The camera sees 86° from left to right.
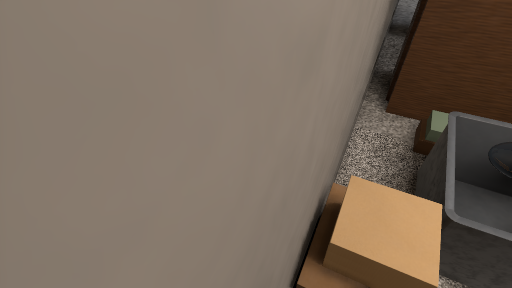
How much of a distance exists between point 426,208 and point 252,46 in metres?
1.042

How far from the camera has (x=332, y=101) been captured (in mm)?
617

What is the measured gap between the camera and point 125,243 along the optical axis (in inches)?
4.80

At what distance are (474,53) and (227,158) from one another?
2.207 meters

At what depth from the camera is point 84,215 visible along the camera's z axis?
0.320ft

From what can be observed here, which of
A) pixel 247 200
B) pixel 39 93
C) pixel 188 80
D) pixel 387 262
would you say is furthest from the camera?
pixel 387 262

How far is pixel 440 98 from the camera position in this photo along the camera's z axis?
2069 millimetres

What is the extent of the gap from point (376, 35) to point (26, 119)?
5.321ft

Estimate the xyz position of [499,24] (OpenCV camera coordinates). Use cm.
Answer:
(142.5, -69.9, 162.3)

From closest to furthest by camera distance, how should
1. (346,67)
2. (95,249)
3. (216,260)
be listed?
(95,249)
(216,260)
(346,67)

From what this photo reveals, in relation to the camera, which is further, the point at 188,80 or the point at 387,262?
the point at 387,262

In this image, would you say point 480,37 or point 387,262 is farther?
point 480,37

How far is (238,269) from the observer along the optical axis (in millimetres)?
309

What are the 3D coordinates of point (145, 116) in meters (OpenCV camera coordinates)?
(-0.044, -0.011, 0.110)

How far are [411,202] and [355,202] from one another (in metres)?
0.197

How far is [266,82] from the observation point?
0.717ft

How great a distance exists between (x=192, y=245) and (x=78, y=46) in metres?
0.142

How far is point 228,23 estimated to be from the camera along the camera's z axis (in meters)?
0.145

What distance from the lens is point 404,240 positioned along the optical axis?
904mm

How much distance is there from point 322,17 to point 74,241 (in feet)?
1.040

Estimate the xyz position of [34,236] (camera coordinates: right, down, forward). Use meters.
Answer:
(-0.066, 0.028, 0.083)

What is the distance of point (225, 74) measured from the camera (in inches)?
6.19

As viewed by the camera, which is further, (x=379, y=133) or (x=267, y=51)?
(x=379, y=133)
